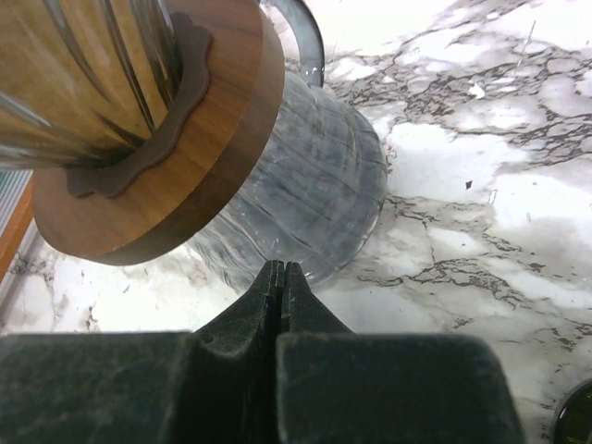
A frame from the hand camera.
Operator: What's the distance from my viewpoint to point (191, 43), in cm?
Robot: 9.9 centimetres
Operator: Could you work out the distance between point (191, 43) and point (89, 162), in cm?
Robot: 4.3 centimetres
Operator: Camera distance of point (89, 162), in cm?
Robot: 9.9 centimetres
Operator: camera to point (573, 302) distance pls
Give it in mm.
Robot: 132 millimetres
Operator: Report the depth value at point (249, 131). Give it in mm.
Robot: 91 millimetres
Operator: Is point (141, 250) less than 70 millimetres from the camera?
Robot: no
